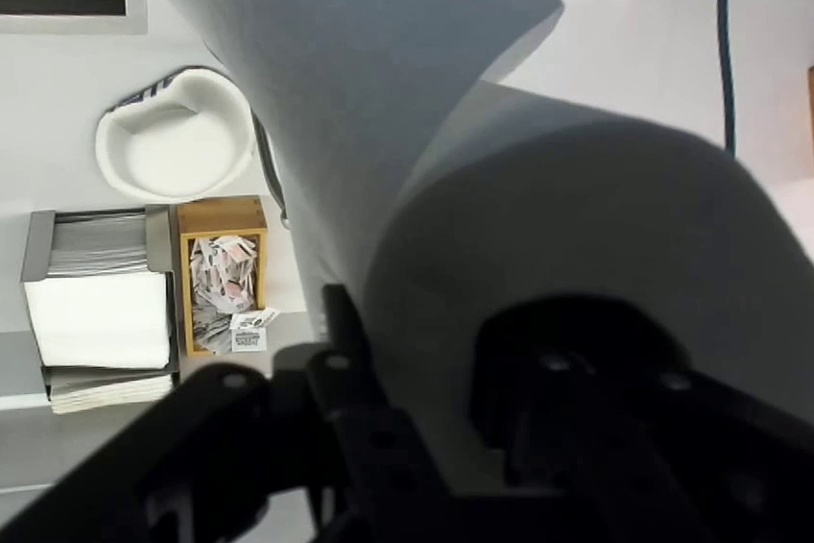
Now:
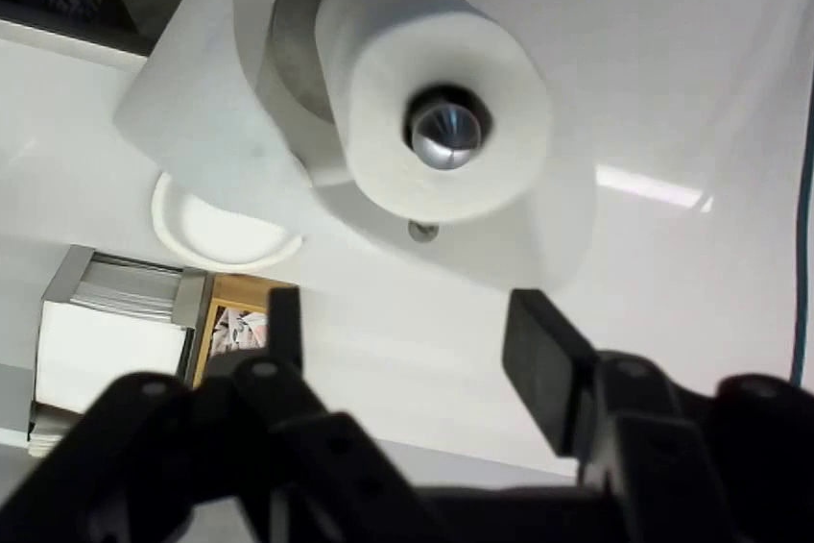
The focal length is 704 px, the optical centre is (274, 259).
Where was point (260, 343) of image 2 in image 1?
[237, 260]
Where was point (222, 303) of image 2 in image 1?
[191, 235]
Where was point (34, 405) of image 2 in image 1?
[44, 369]
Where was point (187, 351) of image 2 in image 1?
[171, 292]
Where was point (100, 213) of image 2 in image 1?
[49, 177]
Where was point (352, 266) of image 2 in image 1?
hidden
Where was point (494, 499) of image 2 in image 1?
on the gripper
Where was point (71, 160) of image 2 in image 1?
[4, 134]
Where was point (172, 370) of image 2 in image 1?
[162, 309]
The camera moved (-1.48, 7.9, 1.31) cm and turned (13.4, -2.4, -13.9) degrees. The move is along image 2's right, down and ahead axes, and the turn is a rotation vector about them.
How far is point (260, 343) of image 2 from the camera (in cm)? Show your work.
Same point in image 1: (237, 260)
Lens distortion: small
Without the rotation = (237, 260) rotated by (-13.4, 2.4, 13.9) degrees = (246, 420)
Disparity in y = 420 - 343 = 77 px
Pixels from centre = 420 - 259 = 161 px
Depth = (focal length × move down - pixels from centre × move ahead) / disparity = (704 × 7.9 - 161 × 1.31) / 77 = (5561.6 - 210.91) / 77 = 5350.69 / 77 = 69.5 cm
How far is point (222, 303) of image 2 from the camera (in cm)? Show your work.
Same point in image 1: (191, 235)
Lens distortion: small
Without the rotation = (191, 235) rotated by (-13.4, 2.4, 13.9) degrees = (208, 384)
Disparity in y = 384 - 303 = 81 px
Pixels from centre = 384 - 259 = 125 px
Depth = (focal length × move down - pixels from centre × move ahead) / disparity = (704 × 7.9 - 125 × 1.31) / 81 = (5561.6 - 163.75) / 81 = 5397.85 / 81 = 66.6 cm
